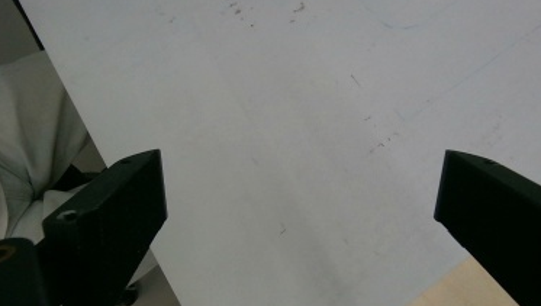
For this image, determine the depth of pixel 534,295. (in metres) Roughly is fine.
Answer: 0.07 m.
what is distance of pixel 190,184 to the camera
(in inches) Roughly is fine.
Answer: 11 in.
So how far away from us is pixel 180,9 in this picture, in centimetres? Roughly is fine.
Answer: 32 cm.
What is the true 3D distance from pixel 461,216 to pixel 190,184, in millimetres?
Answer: 224 mm.
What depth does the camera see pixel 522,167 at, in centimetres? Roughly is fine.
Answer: 28 cm.
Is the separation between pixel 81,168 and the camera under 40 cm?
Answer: No.
